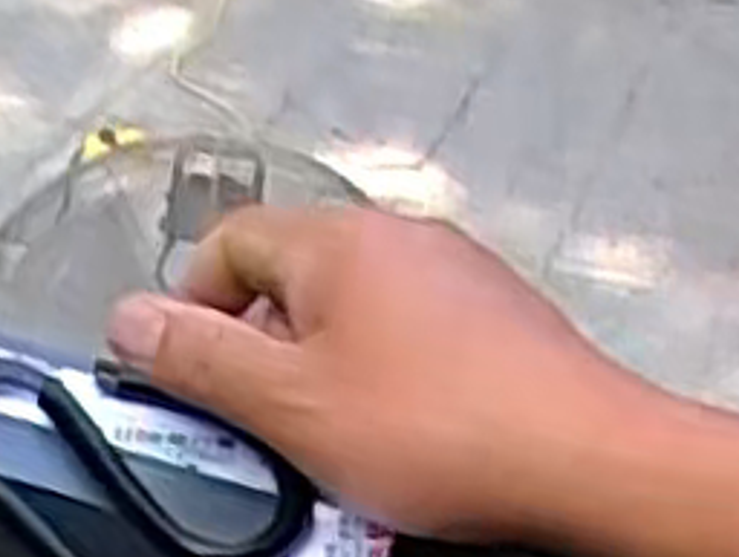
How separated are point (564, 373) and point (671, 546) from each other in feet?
0.182

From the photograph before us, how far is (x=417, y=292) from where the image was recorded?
1.579 feet

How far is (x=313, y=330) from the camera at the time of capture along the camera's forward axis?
1.557 ft

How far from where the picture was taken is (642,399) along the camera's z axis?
1.527 feet

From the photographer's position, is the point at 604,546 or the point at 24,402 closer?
the point at 604,546

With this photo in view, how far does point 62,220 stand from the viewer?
220.6 cm

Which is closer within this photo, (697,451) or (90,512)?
(697,451)

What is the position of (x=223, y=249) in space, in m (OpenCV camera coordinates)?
(-0.043, -0.008, 0.527)

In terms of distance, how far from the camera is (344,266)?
488 millimetres

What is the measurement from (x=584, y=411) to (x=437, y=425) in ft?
0.126

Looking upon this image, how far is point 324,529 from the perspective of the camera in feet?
1.606

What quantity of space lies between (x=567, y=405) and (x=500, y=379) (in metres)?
0.018

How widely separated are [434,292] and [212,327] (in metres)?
0.064

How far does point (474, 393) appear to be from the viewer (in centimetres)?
45.2

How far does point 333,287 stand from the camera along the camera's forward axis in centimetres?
48.1

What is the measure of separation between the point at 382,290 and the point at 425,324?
0.70 inches

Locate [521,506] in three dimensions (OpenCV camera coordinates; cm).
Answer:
(3.8, 5.7, 45.0)

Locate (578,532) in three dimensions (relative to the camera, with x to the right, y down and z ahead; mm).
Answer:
(52, 64, 446)

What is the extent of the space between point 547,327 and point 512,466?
0.052 m

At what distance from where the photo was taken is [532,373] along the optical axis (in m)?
0.461

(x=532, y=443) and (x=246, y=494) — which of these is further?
(x=246, y=494)
